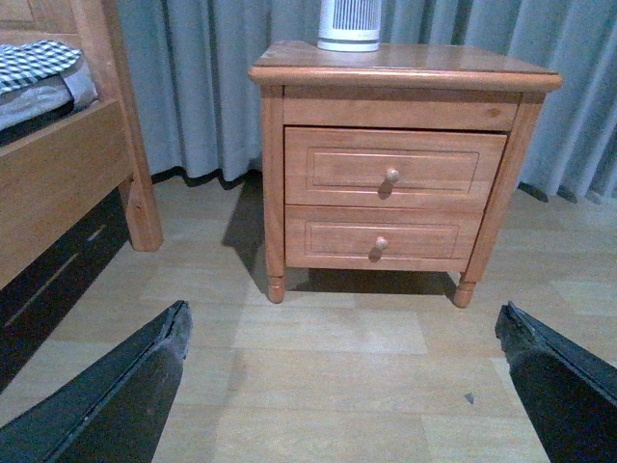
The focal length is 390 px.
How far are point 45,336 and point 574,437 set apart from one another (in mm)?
855

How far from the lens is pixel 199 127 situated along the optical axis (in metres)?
1.159

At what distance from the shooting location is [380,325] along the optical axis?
0.782 meters

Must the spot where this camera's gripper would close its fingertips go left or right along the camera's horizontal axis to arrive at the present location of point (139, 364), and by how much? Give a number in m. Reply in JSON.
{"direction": "left", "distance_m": 0.043}

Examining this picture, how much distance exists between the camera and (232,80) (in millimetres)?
1073

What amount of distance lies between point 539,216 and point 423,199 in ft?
2.392

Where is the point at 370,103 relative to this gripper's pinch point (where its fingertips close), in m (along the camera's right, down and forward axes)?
(0.086, -0.225, 0.483)

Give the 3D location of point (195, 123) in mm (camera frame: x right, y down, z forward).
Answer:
(-338, -338, 1148)

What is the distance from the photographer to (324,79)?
563 millimetres

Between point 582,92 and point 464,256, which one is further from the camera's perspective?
point 582,92

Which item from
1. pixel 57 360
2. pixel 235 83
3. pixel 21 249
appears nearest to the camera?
pixel 21 249

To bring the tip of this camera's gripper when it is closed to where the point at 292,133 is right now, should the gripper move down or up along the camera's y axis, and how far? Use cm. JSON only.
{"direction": "up", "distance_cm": 18.5}

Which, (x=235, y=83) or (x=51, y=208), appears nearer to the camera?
(x=51, y=208)

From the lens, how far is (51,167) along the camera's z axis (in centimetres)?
58.5

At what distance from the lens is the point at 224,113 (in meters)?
1.118

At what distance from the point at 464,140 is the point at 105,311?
2.484ft

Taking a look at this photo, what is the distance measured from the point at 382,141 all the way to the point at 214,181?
88.0cm

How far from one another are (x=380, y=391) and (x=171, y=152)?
37.79 inches

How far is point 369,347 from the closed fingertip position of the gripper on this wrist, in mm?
666

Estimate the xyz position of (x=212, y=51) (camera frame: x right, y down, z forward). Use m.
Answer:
(-0.263, -0.510, 1.053)

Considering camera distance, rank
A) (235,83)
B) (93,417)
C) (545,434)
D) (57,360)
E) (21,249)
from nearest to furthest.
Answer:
(93,417)
(545,434)
(21,249)
(57,360)
(235,83)

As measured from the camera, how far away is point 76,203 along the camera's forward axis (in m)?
0.649

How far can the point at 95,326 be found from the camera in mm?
749

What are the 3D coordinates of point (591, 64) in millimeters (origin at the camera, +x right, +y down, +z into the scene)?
(783, -478, 1054)

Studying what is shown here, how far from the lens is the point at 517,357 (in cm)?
9.3

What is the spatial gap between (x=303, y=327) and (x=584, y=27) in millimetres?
1072
